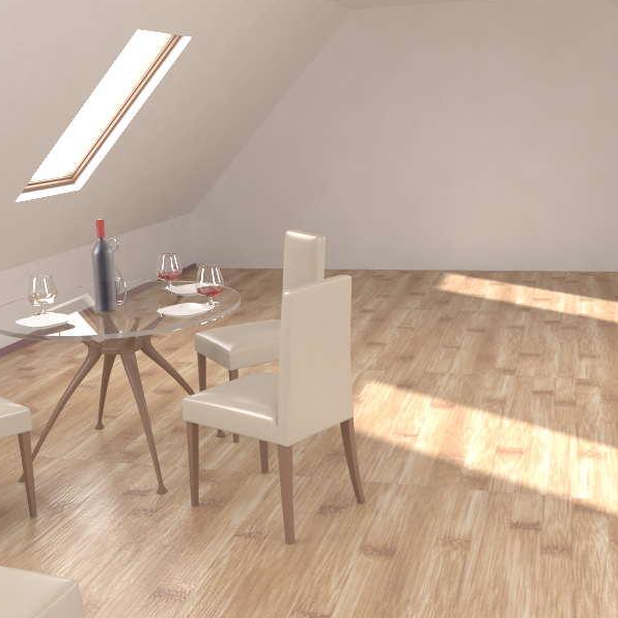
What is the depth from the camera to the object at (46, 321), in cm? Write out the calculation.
Edges: (17, 324), (69, 315)
Actual size parallel to the image plane: about 23.9 cm
Size in the image = sqrt((69 - 17)^2 + (324 - 315)^2) = 53 px
Focal length: about 920 px
Depth = focal length * actual size / size in the image = 920 * 23.9 / 53 = 414.9 cm
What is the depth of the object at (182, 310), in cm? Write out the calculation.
Edges: (158, 313), (212, 306)
Actual size parallel to the image plane: about 24.5 cm
Size in the image = sqrt((212 - 158)^2 + (313 - 306)^2) = 54 px
Depth = focal length * actual size / size in the image = 920 * 24.5 / 54 = 417.4 cm
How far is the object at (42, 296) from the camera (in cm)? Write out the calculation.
Edges: (42, 275), (42, 314)
Actual size parallel to the image plane: about 18.3 cm
Size in the image = 314 - 275 = 39 px
Depth = focal length * actual size / size in the image = 920 * 18.3 / 39 = 431.7 cm
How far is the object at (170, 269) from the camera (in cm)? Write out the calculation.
Edges: (174, 252), (166, 290)
Actual size parallel to the image plane: about 19.9 cm
Size in the image = sqrt((174 - 166)^2 + (290 - 252)^2) = 39 px
Depth = focal length * actual size / size in the image = 920 * 19.9 / 39 = 469.4 cm
